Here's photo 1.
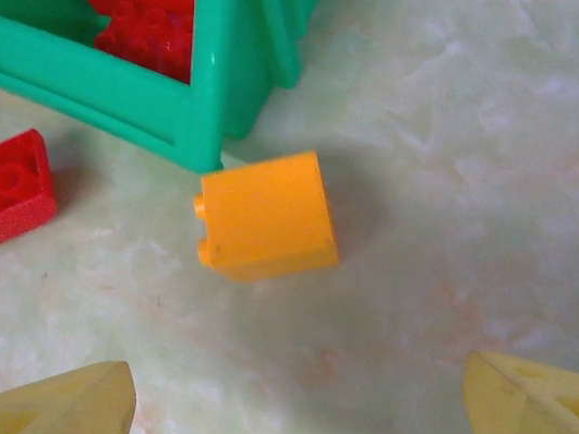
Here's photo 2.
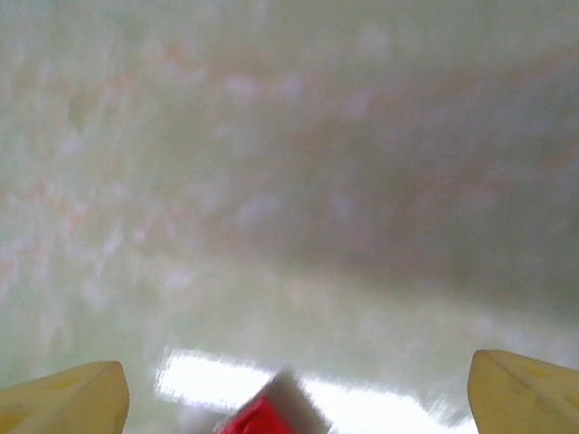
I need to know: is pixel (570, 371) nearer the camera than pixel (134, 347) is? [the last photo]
Yes.
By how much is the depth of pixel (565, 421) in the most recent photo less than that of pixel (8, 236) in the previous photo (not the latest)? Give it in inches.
4.3 inches.
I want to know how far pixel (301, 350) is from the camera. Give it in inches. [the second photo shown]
About 6.9 inches.
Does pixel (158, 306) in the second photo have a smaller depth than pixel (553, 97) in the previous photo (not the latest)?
No.
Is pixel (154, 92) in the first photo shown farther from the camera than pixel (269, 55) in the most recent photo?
No.
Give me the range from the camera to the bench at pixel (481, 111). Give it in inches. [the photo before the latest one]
About 6.4 inches.
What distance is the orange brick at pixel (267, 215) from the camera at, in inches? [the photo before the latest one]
About 5.2 inches.
